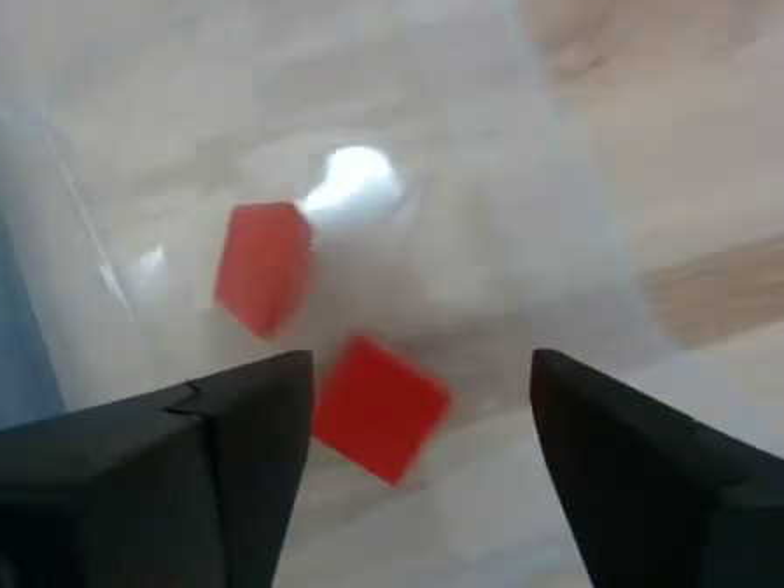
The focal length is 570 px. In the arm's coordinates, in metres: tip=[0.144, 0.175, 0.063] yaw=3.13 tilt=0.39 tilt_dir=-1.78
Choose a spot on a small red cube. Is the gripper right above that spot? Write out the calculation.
Small red cube: pixel (382, 401)
Spot straight below the gripper: (396, 355)
Offset right in the image ≈ -0.004 m
Offset up in the image ≈ -0.012 m
Image right, in the arm's axes = (cos(yaw), sin(yaw)) = (cos(3.13), sin(3.13)) = (-1.000, 0.012)
Image up, in the arm's axes = (-sin(yaw), cos(yaw)) = (-0.012, -1.000)
Move = offset right × image right + offset up × image up = -0.004 × (-1.000, 0.012) + (-0.012) × (-0.012, -1.000) = (0.004, 0.012) m
Goal = tip + move = (0.144, 0.175) + (0.004, 0.012) = (0.148, 0.187) m
Distance to move = √(0.004² + 0.012²) = 0.013 m
Lined up (within 0.02 m)? 0.013 < 0.02, so yes
